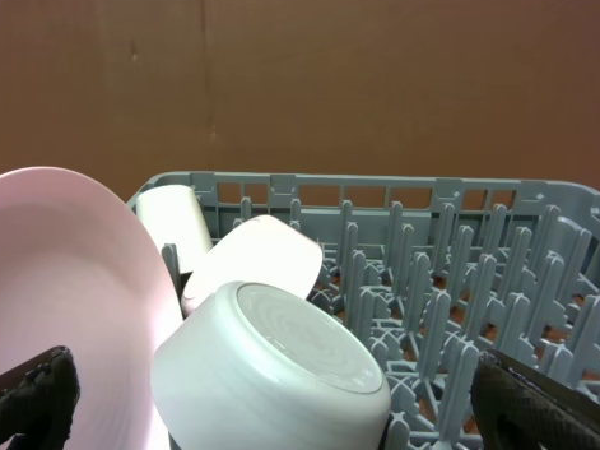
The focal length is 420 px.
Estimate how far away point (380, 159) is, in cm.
59.3
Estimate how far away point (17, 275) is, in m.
0.190
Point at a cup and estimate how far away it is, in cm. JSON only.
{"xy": [269, 381], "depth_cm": 15.8}
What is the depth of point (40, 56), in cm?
58.3
